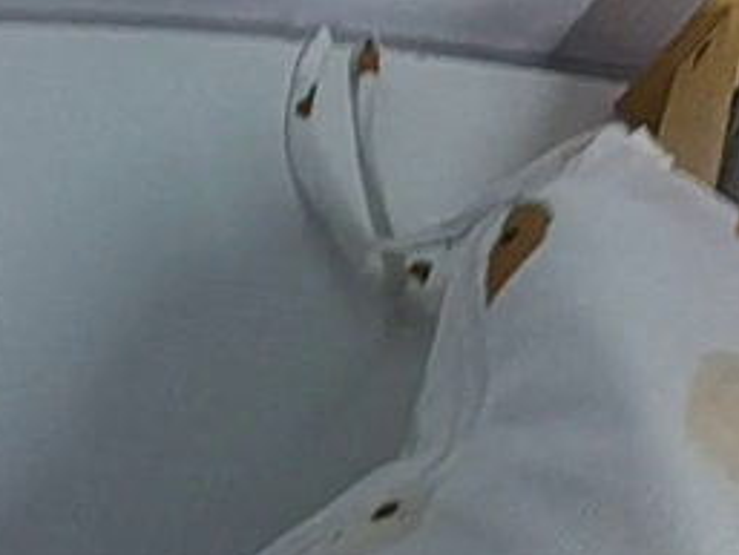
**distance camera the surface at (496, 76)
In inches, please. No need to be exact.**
21 in.

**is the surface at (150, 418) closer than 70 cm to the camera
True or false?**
True.

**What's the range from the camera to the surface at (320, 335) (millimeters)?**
385 mm.

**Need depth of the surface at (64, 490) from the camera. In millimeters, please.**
309 mm.

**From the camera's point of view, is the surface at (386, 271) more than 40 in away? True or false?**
False.

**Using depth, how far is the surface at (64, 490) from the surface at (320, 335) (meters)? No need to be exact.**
0.12 m.

